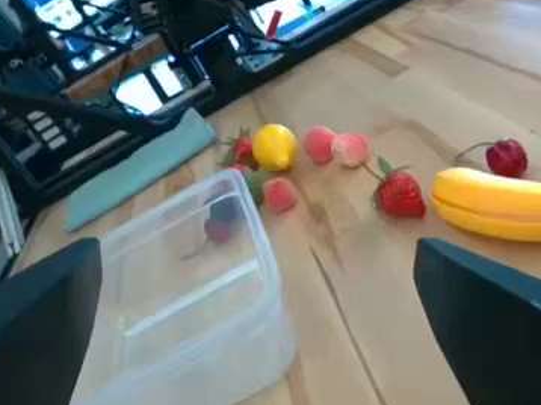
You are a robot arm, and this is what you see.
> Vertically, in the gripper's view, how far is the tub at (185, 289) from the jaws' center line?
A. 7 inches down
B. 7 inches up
A
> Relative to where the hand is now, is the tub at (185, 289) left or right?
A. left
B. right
A
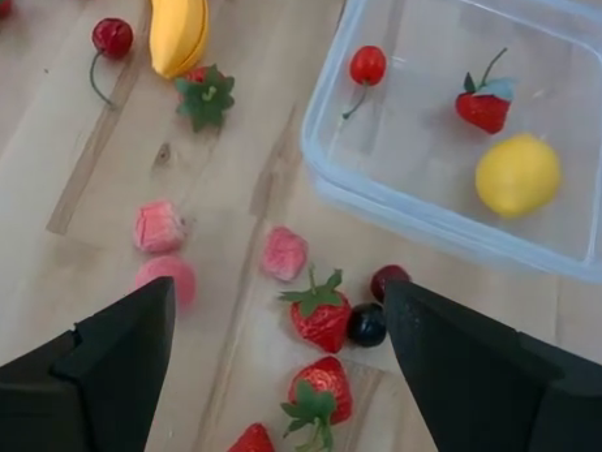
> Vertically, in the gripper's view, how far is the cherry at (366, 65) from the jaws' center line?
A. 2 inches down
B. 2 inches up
B
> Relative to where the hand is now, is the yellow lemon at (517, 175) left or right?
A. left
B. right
B
